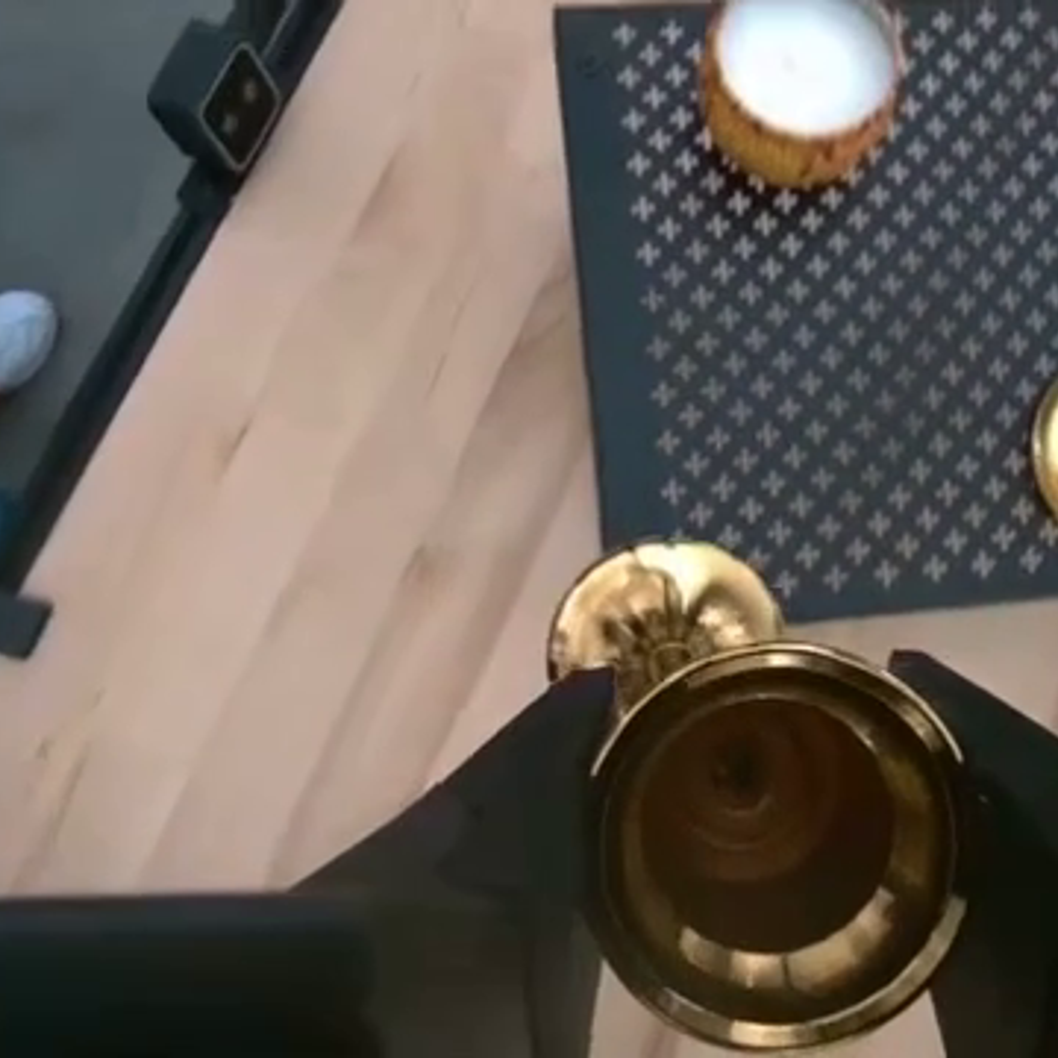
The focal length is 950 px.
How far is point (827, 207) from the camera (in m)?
0.320
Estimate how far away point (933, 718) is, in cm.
8.4
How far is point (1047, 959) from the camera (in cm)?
6.7
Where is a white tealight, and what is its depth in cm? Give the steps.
Position in the image: (803, 48)
Opposite edges: (721, 67), (894, 67)
Size in the image = 894 - 721 = 173 px
Physical size ~ 5.3 cm
Distance from the camera = focal length * physical size / size in the image = 950 * 5.3 / 173 = 29.1 cm
